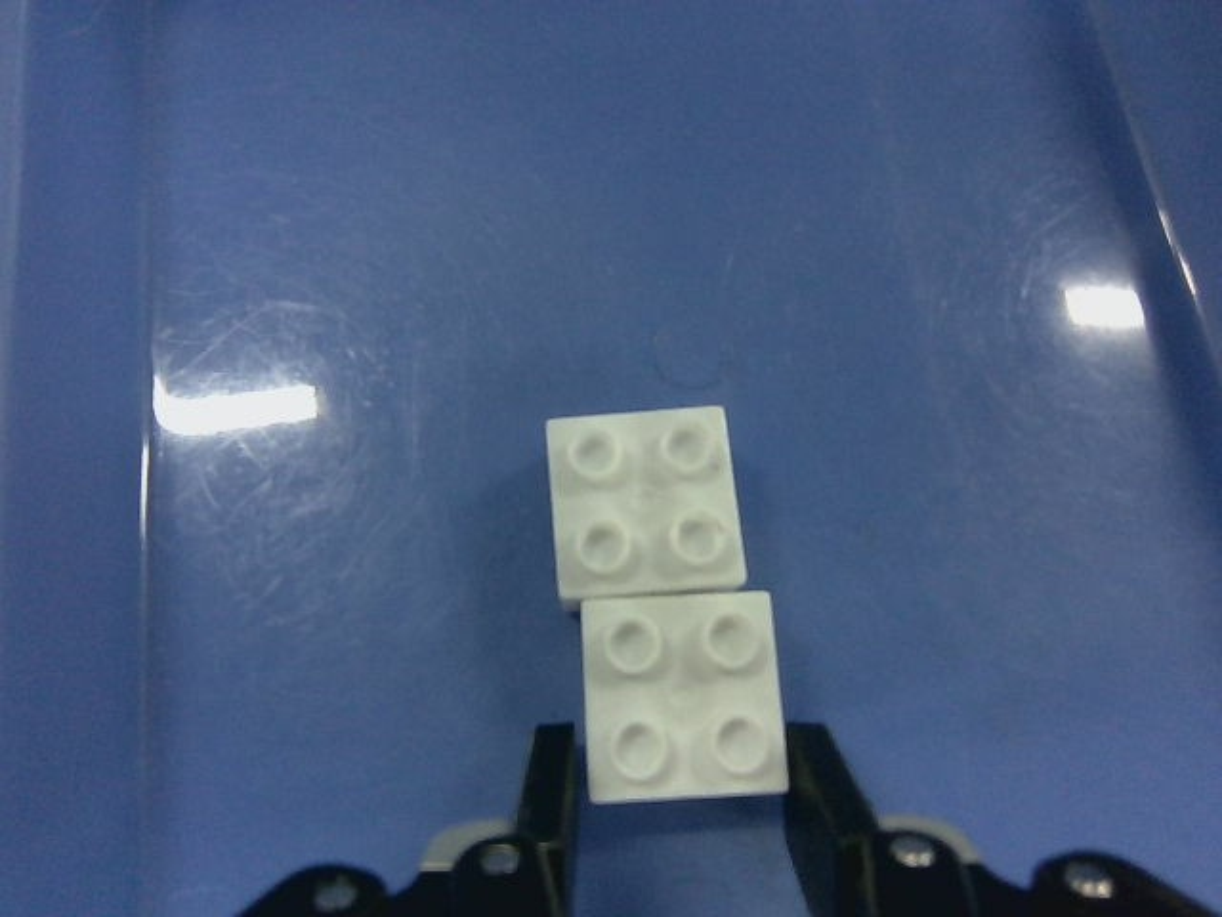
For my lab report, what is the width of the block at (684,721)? 3 cm
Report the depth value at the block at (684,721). 14 cm
